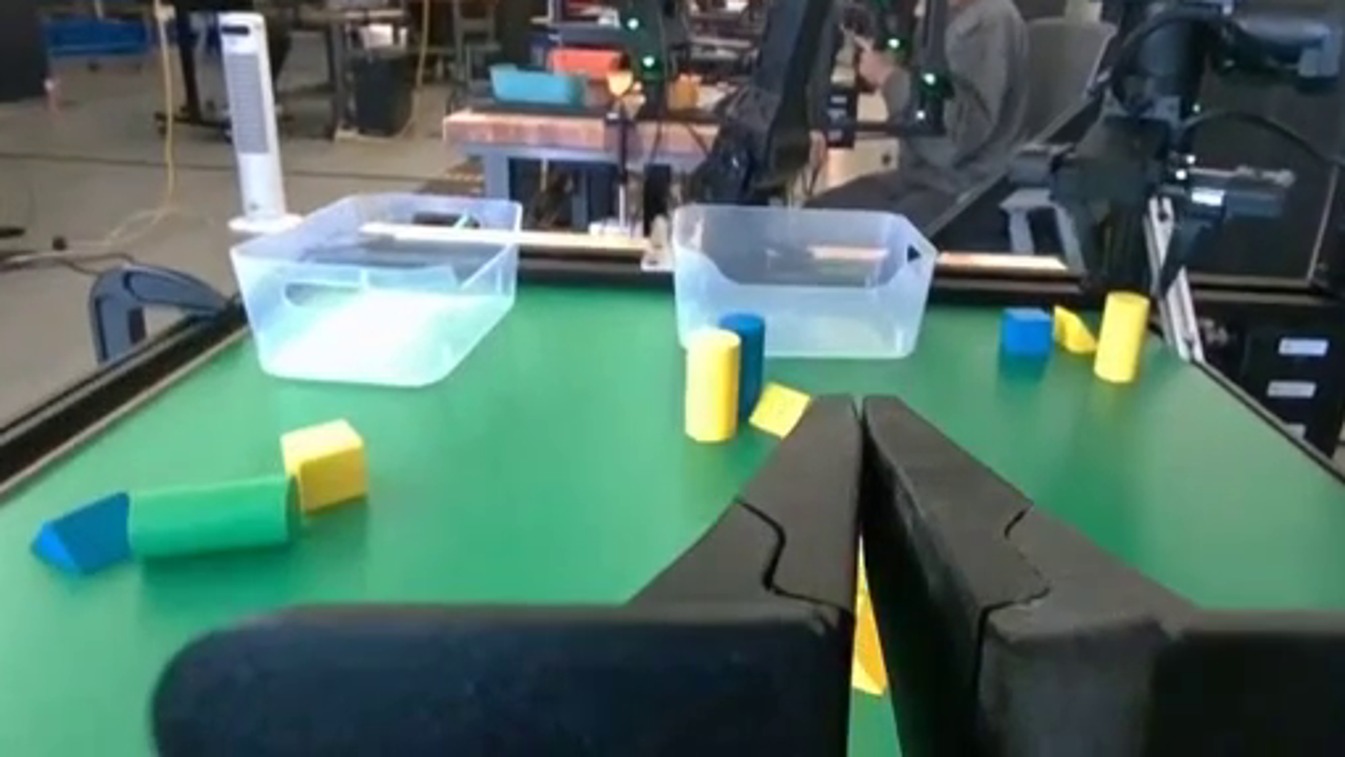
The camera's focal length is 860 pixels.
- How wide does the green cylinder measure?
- About 2.8 centimeters.
